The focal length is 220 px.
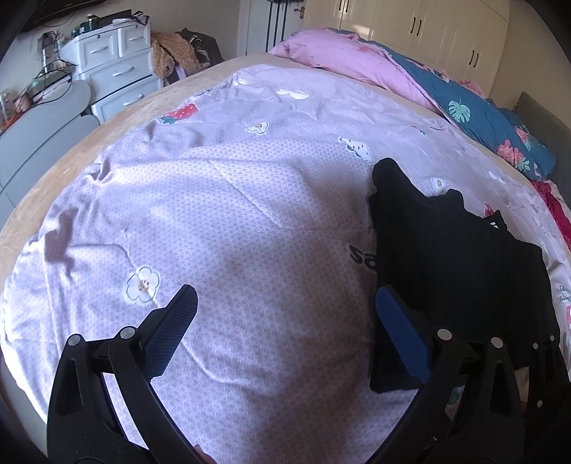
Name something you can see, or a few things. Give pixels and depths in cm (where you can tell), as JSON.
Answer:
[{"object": "patterned bed sheet", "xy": [232, 221], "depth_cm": 18.8}, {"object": "grey desk", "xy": [39, 125]}]

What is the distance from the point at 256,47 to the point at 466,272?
3437 mm

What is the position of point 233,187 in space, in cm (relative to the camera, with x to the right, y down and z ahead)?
(-5.0, -3.9, 20.8)

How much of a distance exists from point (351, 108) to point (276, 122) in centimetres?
20.2

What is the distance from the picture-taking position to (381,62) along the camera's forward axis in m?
0.74

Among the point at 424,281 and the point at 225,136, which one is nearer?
the point at 424,281

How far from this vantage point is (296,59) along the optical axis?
87.0cm

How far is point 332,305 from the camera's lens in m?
0.15

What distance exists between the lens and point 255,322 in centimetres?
13.7

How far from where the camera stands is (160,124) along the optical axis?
0.27 meters

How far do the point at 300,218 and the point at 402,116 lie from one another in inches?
18.69

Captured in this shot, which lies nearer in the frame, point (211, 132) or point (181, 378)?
point (181, 378)

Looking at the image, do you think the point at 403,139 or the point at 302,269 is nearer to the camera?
the point at 302,269

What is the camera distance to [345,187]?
233 mm

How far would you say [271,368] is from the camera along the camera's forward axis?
117 mm

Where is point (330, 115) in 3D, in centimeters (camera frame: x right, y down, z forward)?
(8.5, -21.0, 36.6)

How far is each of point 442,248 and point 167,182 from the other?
29.6 centimetres

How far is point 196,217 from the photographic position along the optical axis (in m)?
0.18
